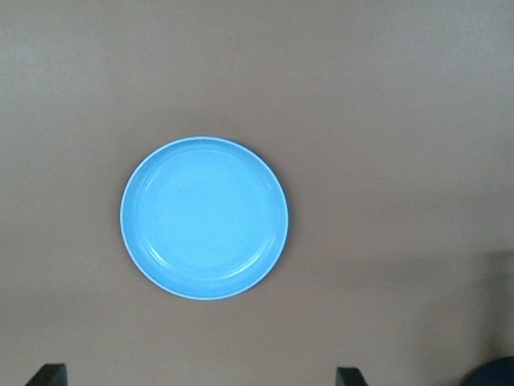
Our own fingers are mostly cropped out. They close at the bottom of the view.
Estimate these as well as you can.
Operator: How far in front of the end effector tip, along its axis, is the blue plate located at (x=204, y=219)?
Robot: Around 39.9cm.
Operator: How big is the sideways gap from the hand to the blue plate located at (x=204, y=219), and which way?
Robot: Left: 2.4cm.
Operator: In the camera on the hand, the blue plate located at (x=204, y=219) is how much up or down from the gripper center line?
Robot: Up: 0.5cm.
